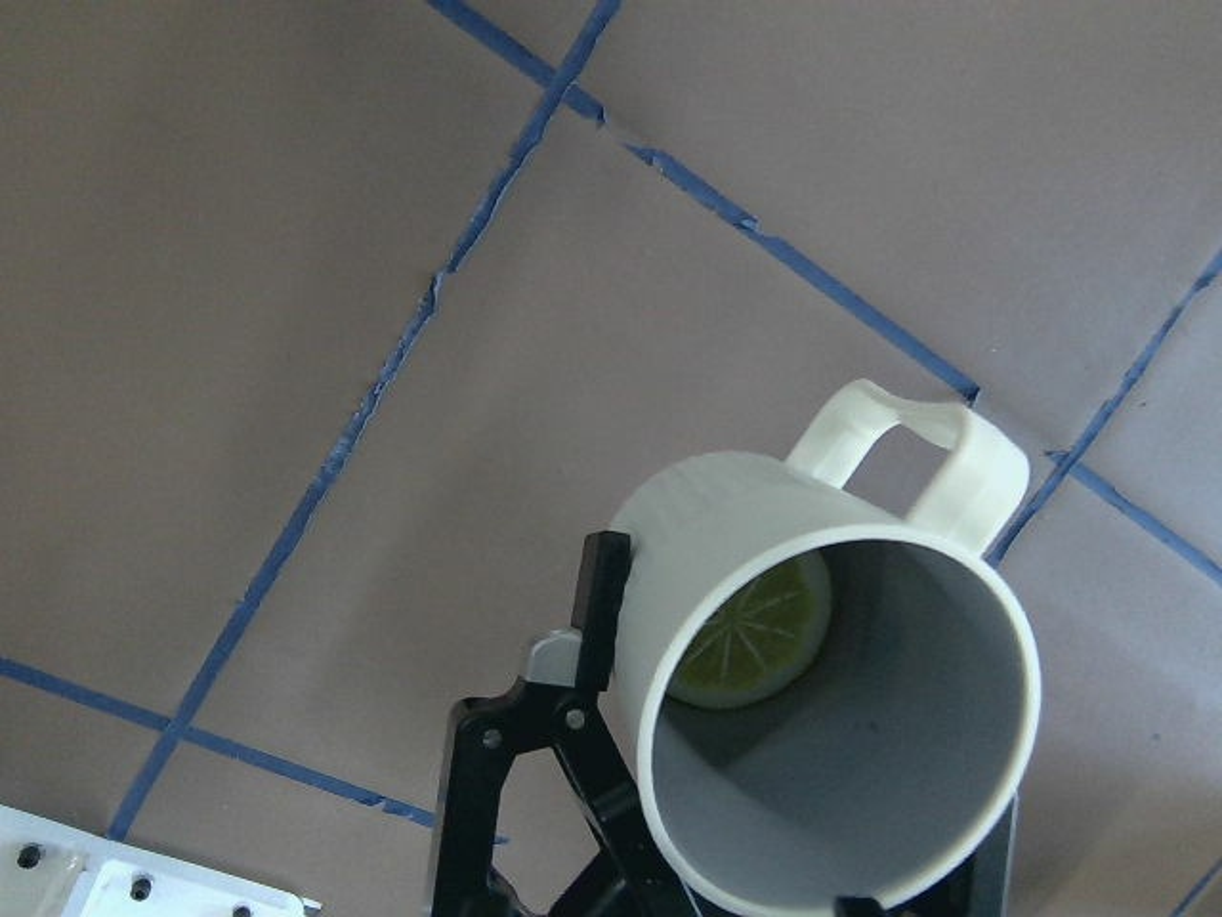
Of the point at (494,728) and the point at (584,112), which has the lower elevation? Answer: The point at (584,112).
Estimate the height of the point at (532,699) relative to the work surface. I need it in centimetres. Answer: Approximately 28.1 centimetres.
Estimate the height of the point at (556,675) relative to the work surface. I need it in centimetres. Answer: Approximately 27.6 centimetres.
